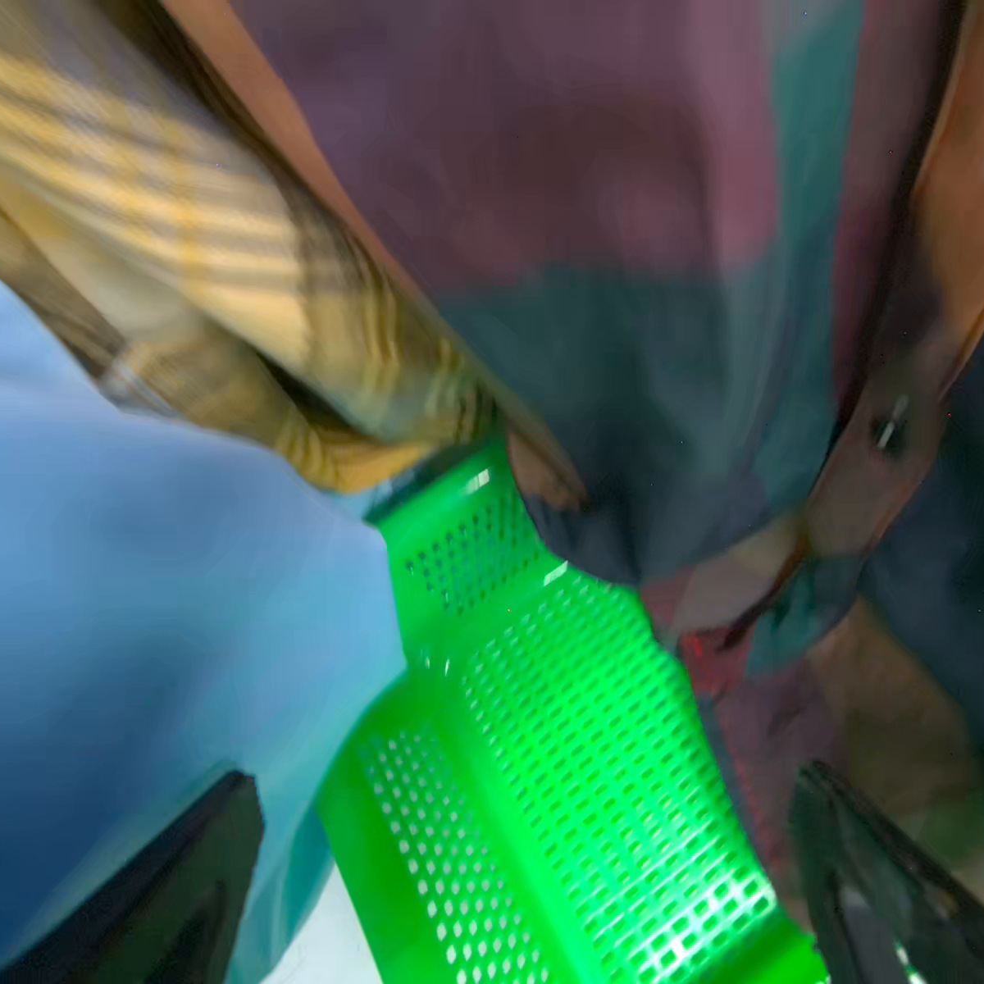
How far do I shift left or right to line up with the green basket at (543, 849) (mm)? Right: 15 mm
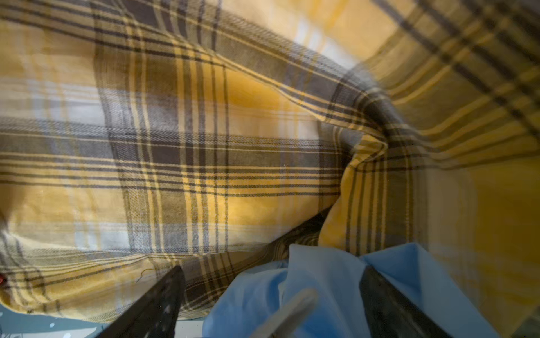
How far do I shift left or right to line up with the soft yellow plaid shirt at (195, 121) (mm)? Left: 68 mm
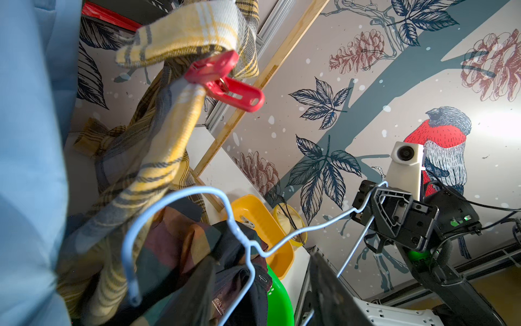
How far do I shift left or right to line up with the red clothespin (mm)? Left: 24 mm
